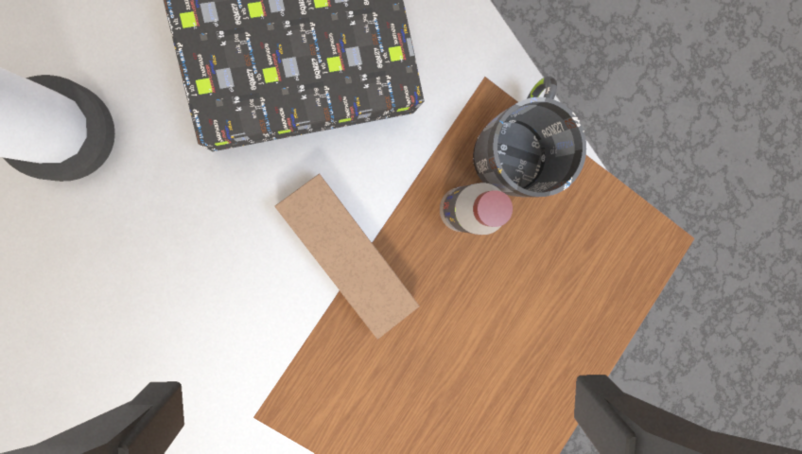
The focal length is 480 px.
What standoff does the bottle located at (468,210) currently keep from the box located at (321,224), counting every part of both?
About 7.2 cm.
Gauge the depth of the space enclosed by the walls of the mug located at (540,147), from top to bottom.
About 7.1 cm.
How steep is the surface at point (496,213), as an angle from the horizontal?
About 0 deg.
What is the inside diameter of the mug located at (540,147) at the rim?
About 8.0 cm.
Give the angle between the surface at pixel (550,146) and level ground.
About 83 deg.
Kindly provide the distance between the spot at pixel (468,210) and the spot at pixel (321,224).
About 13.3 cm.
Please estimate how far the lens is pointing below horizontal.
About 81 deg.
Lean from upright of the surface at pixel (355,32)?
About 90 deg.
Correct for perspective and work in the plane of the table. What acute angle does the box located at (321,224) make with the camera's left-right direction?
About 53 deg.
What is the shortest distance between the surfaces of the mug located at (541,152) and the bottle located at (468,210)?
About 0.7 cm.
